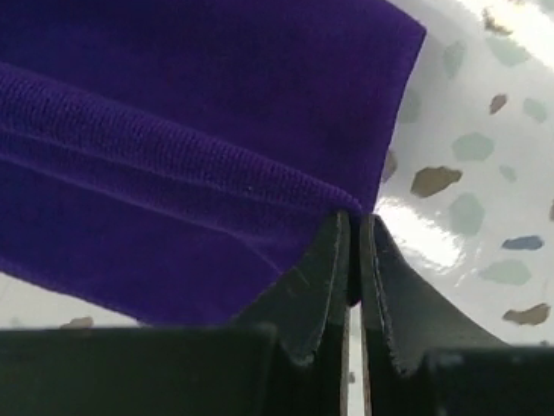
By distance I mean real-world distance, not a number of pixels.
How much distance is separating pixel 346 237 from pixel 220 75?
0.12 m

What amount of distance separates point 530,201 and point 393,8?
0.307 ft

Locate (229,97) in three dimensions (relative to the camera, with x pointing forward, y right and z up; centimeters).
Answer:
(22.0, -1.7, 4.0)

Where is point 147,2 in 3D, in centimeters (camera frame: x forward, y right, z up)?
(21.6, -4.6, 7.4)

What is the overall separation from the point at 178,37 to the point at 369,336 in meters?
0.17

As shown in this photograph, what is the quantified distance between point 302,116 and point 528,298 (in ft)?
0.41

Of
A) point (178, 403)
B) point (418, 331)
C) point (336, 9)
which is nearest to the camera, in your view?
point (178, 403)

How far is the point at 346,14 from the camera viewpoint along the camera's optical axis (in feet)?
0.68

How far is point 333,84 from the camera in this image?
0.694ft

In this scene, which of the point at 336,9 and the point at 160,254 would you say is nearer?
the point at 336,9

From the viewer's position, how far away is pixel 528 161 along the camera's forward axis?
8.73 inches

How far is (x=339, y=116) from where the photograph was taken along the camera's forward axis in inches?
8.35

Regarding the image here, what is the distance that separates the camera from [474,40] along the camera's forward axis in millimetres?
208

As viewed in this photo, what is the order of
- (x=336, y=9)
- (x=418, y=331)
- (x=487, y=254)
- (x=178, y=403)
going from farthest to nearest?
(x=487, y=254) > (x=336, y=9) > (x=418, y=331) > (x=178, y=403)

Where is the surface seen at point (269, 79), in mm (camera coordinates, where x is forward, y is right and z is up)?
(216, -3, 47)

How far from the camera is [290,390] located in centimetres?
4.6

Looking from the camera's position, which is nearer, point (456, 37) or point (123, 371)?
point (123, 371)

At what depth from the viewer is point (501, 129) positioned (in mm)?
219

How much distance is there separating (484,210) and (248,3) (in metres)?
0.12

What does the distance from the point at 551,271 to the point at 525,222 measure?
2.5 centimetres

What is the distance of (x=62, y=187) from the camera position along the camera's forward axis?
240mm

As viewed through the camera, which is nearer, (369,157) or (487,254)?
(369,157)

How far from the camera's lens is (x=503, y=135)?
0.22 meters
